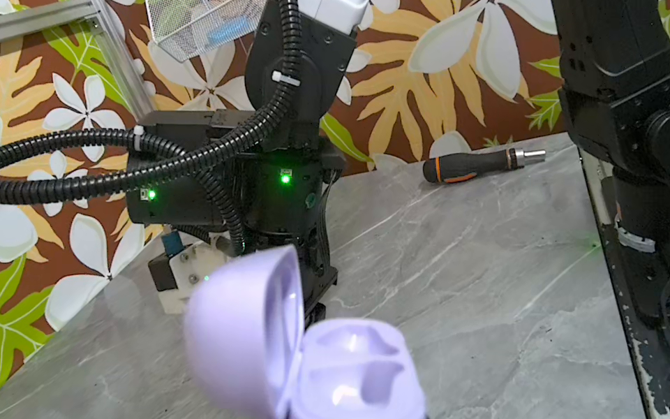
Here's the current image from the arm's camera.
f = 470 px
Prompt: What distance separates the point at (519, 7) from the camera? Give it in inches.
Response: Approximately 24.3 inches

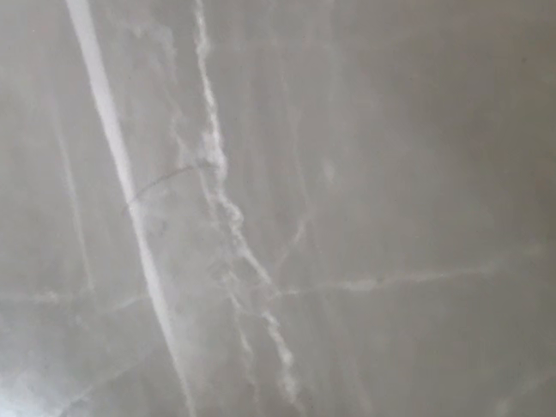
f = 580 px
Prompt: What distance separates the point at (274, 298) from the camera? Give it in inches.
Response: Approximately 3.9 inches

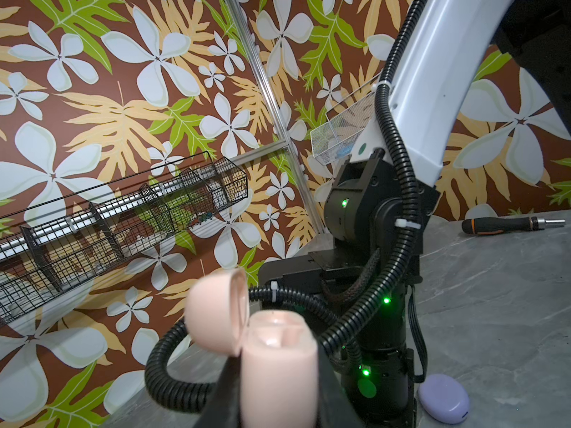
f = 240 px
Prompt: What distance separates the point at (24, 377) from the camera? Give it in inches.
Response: Approximately 17.9 inches

